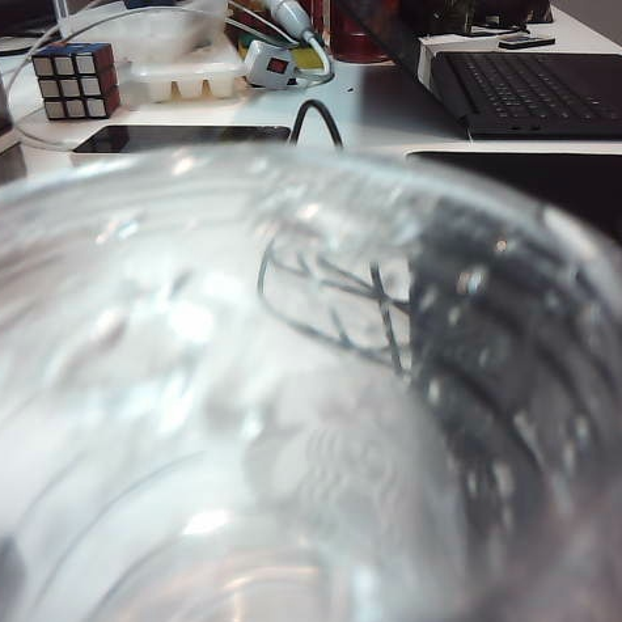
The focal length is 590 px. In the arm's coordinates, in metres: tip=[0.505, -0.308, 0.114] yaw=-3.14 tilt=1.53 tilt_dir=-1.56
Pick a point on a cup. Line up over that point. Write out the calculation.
Cup: at (311, 394)
Where the gripper would land: below the picture
Error right in the picture ≈ 0.001 m
Error up in the picture ≈ 0.140 m
Picture right, in the arm's axes = (cos(yaw), sin(yaw)) = (cos(-3.14), sin(-3.14)) = (-1.000, -0.002)
Picture up, in the arm's axes = (-sin(yaw), cos(yaw)) = (0.002, -1.000)
Move = error right × picture right + error up × picture up = 0.001 × (-1.000, -0.002) + 0.140 × (0.002, -1.000) = (-0.001, -0.140) m
New position = tip + move = (0.505, -0.308) + (-0.001, -0.140) = (0.504, -0.448) m
Length of the move = √((-0.001)² + (-0.140)²) = 0.140 m
Already lined up (within 0.02 m)? 0.140 ≥ 0.02, so no
